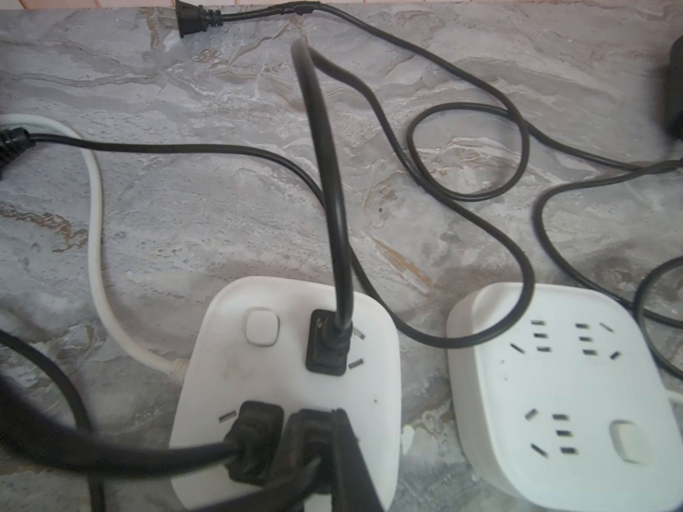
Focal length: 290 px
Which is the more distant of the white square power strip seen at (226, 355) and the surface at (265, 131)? surface at (265, 131)
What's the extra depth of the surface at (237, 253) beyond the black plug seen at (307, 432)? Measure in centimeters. 8.8
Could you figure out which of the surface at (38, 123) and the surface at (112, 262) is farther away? surface at (38, 123)
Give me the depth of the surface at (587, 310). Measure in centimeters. 16.4
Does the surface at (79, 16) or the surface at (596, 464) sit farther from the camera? surface at (79, 16)
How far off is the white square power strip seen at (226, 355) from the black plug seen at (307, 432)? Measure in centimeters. 5.6
